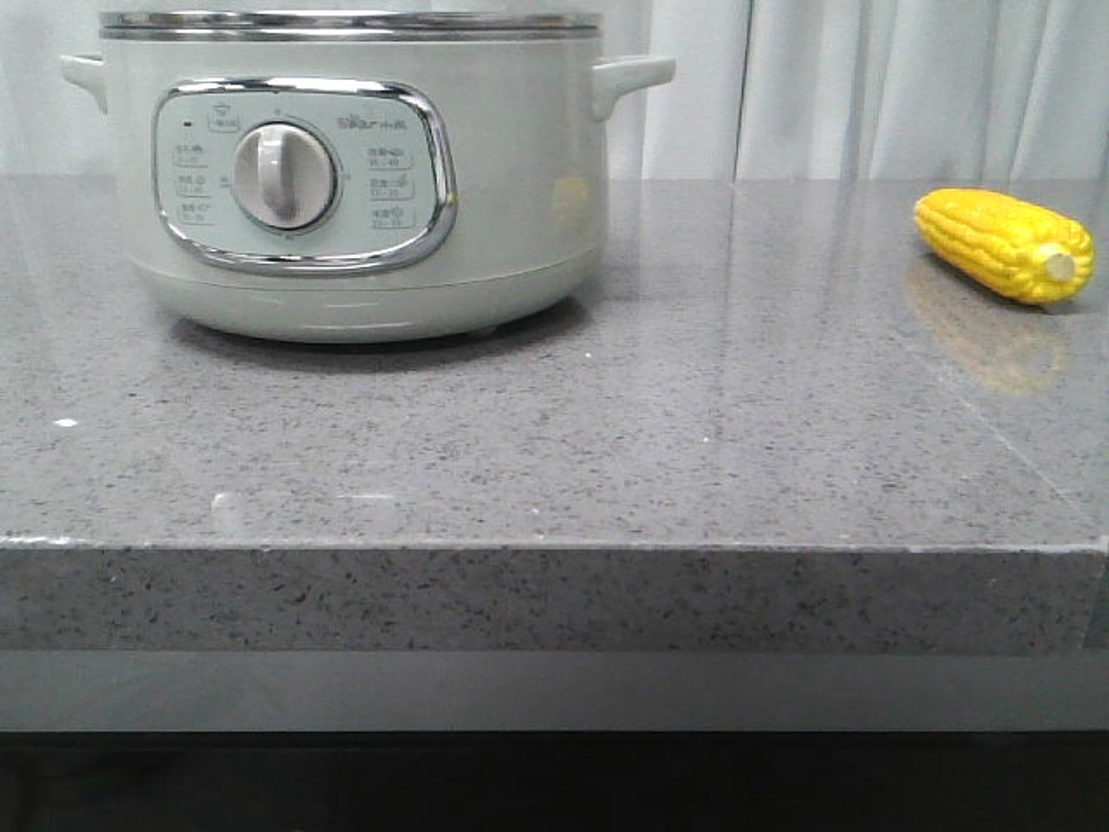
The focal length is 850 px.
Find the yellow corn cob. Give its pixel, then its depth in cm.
(1018, 250), 43.2 cm
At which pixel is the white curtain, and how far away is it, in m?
(754, 91), 0.801 m
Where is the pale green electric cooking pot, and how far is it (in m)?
(316, 177), 0.324 m
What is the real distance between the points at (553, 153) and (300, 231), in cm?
11.6
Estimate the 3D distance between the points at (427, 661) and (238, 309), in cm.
17.1
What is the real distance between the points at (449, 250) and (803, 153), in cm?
59.2
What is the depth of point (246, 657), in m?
0.290
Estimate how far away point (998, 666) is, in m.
0.292
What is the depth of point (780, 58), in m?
0.789
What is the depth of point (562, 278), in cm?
40.0
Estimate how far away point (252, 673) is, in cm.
29.3
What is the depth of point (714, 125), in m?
0.810
